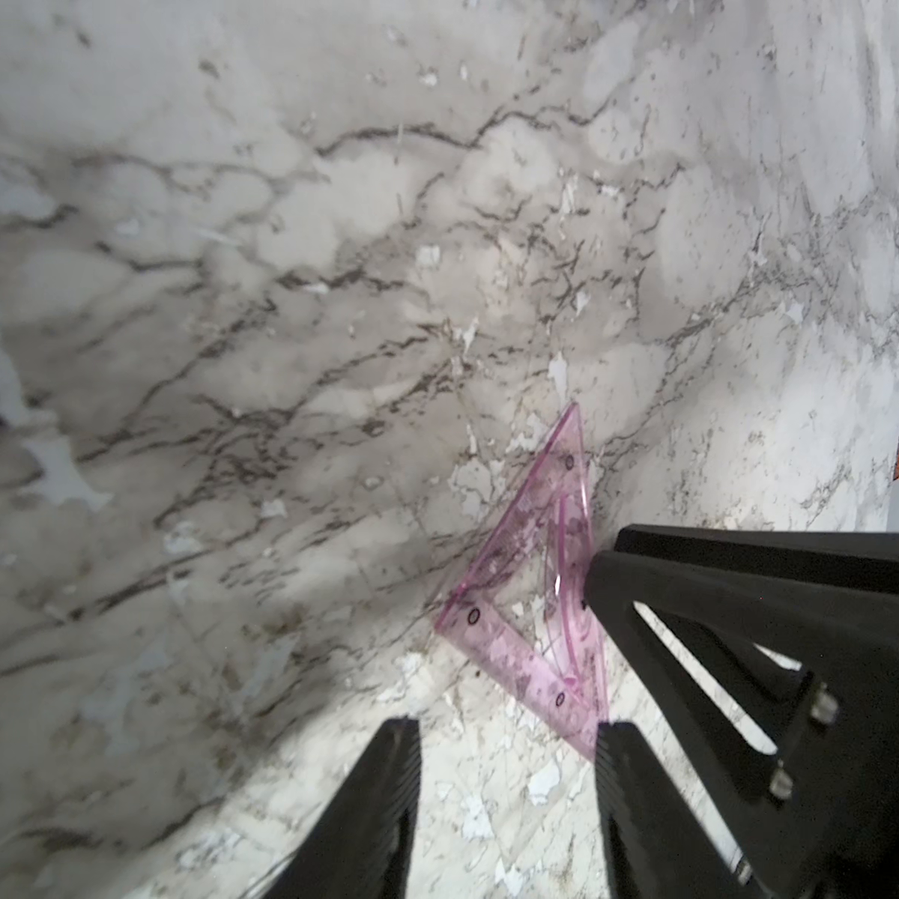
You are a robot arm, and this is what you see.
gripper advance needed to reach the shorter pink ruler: 49 millimeters.
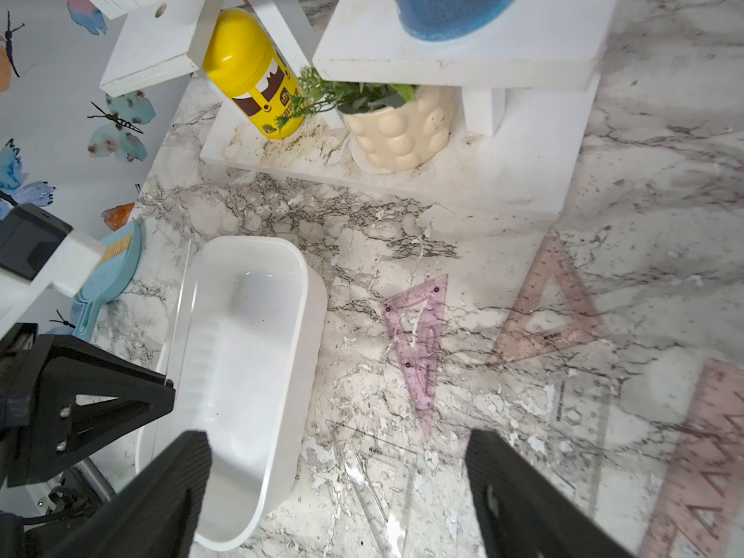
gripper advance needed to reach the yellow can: 304 millimeters.
